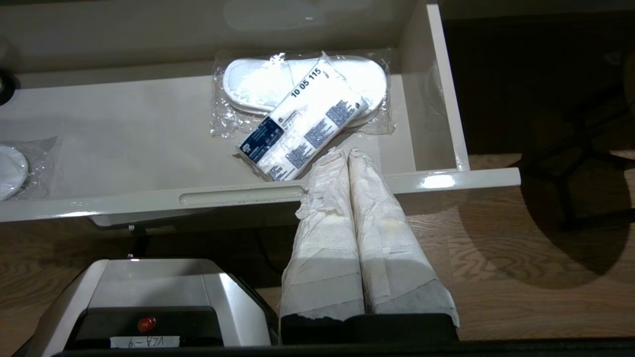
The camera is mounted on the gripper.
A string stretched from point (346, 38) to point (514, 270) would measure 0.773 metres.
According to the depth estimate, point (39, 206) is 0.305 metres from the camera.
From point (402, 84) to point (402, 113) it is 0.055 metres.
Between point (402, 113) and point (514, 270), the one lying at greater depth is point (514, 270).
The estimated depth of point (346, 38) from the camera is 0.545 metres.
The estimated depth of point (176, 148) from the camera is 0.545 metres.
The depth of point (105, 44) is 0.514 metres.
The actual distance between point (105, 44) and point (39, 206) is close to 0.332 metres.
